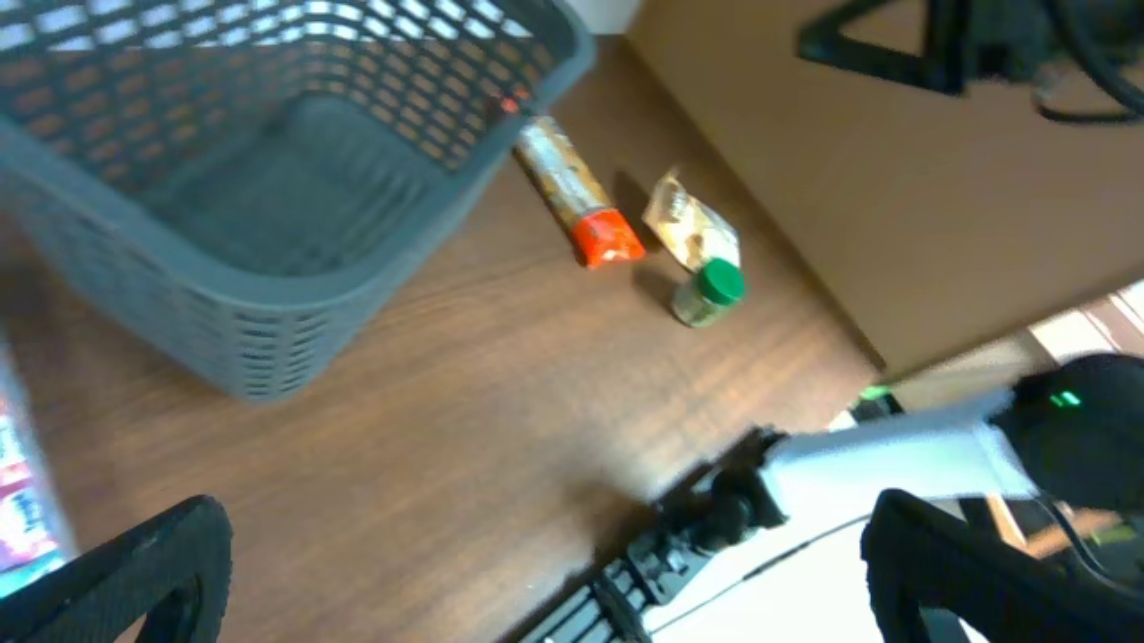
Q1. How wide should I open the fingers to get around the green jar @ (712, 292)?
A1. 2.5 in.

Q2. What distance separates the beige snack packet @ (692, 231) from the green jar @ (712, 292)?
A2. 5.8 in.

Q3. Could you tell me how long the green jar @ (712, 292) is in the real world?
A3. 3.9 in.

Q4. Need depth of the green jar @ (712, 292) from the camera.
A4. 29.6 in.

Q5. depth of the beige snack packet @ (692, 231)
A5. 33.9 in.

